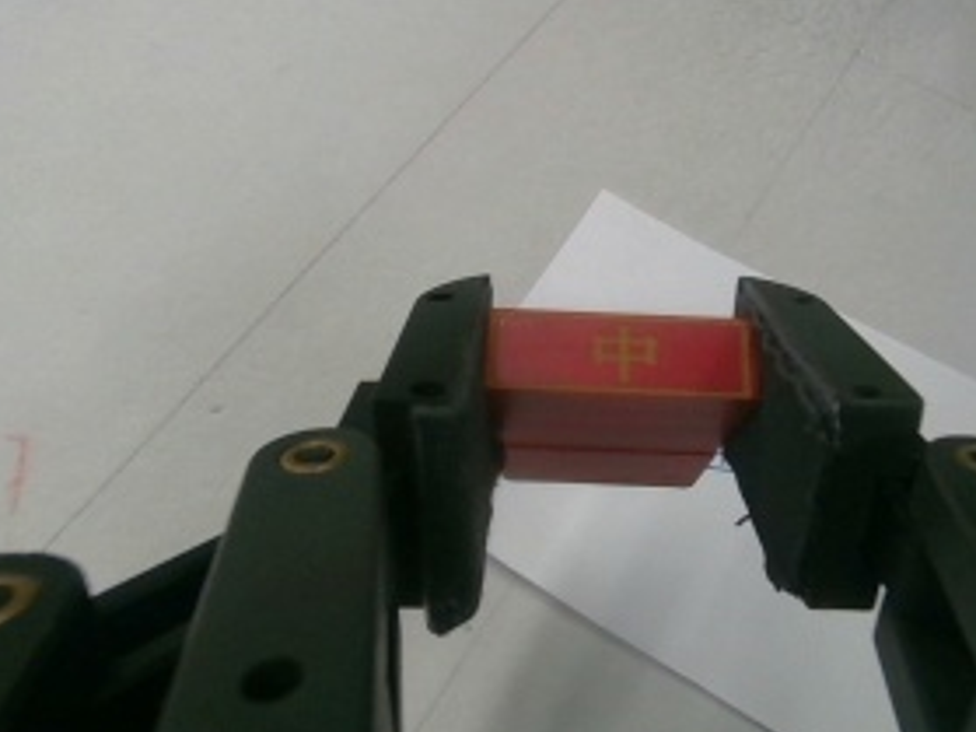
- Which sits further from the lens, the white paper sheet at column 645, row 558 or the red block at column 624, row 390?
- The white paper sheet is deeper.
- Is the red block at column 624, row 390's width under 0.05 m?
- yes
